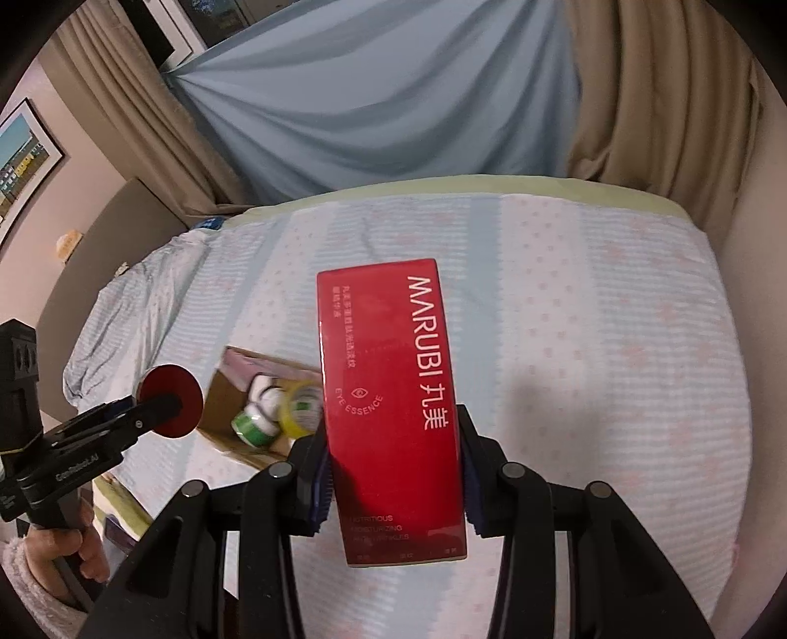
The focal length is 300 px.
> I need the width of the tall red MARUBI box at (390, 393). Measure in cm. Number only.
4.1
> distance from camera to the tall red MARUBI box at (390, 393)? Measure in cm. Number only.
8.9
